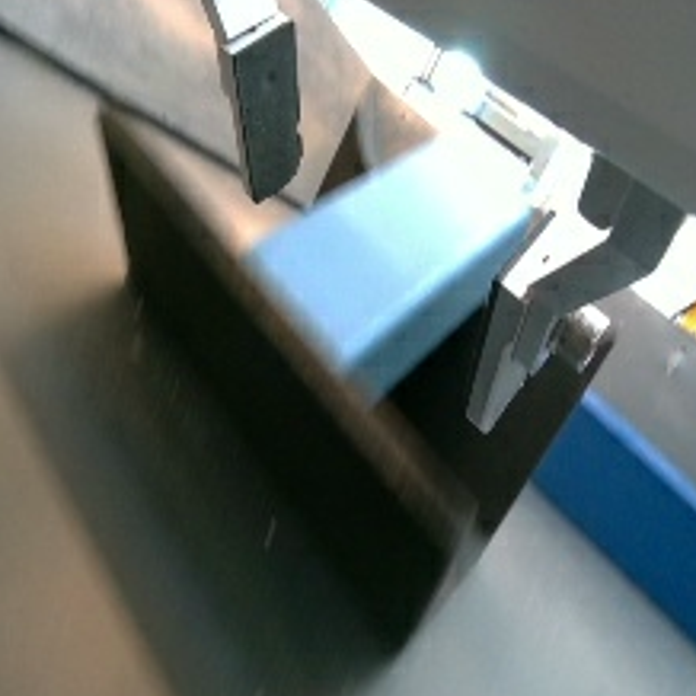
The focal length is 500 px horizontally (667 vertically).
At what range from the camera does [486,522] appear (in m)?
0.173

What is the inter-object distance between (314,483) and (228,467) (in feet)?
0.081

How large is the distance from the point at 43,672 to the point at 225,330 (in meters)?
0.064

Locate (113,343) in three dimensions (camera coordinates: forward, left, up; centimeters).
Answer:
(13.0, 6.1, 0.1)

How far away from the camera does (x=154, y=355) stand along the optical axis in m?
0.138

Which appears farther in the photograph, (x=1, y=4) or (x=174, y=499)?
(x=1, y=4)

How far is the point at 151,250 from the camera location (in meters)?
0.135

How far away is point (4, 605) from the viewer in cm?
6.8

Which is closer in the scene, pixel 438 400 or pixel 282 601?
pixel 282 601

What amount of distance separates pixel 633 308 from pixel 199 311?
1.825 ft

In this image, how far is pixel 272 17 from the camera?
0.145 m

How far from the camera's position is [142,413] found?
0.383 feet

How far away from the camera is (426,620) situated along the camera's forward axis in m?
0.130

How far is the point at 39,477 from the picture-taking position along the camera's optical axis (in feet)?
0.283

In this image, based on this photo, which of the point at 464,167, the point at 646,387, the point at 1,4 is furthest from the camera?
the point at 646,387

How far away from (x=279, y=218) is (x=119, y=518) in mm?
328

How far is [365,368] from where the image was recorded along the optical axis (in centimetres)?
12.4

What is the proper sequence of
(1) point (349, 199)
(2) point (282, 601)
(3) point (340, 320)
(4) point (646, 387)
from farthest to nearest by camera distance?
(4) point (646, 387)
(1) point (349, 199)
(3) point (340, 320)
(2) point (282, 601)

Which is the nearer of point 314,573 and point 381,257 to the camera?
point 314,573

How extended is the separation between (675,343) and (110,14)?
0.567 m

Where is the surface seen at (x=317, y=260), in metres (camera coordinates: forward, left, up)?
(0.134, 0.008, 0.018)

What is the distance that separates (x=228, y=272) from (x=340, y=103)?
533mm

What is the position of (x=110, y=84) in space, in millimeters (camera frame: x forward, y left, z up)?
(312, 149, 124)
